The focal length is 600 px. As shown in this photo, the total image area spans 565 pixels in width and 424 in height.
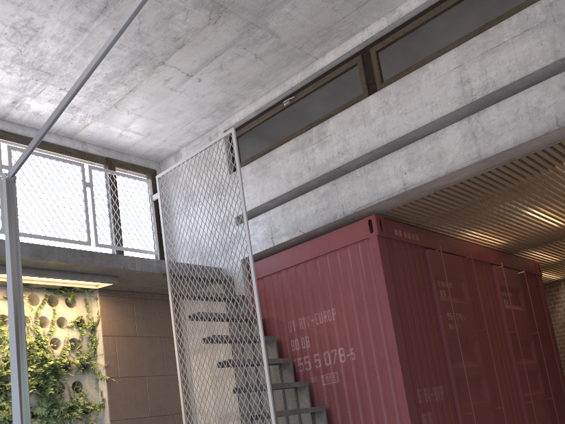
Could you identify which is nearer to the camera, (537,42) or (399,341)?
(537,42)

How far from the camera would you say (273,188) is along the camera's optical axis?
7267 mm

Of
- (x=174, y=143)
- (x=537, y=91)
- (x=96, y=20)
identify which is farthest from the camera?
(x=174, y=143)

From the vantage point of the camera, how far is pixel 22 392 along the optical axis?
2922 mm

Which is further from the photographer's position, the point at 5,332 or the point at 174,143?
the point at 174,143

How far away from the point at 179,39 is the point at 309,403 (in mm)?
4037

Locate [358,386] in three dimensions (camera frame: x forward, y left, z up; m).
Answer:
(6.13, -0.81, -1.82)

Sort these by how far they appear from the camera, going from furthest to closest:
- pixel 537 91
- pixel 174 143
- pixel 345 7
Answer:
pixel 174 143, pixel 345 7, pixel 537 91

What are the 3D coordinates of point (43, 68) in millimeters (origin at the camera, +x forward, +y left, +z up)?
(6474, 2478, 1469)

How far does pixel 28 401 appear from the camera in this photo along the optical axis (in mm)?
2903

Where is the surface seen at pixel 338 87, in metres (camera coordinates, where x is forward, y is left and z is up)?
(6.99, -0.61, 1.35)

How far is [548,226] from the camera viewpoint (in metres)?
8.17

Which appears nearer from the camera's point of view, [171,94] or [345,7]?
[345,7]

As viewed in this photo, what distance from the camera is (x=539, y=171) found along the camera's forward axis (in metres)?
6.17

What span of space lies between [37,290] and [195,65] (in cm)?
308

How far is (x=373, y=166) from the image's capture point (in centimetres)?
635

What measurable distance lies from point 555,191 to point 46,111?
582 centimetres

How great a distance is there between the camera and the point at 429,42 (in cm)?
630

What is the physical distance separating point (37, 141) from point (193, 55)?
3707 millimetres

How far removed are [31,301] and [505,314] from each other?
20.2 feet

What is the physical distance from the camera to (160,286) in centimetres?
746

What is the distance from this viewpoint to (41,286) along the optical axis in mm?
6663

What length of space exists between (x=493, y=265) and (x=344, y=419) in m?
3.62
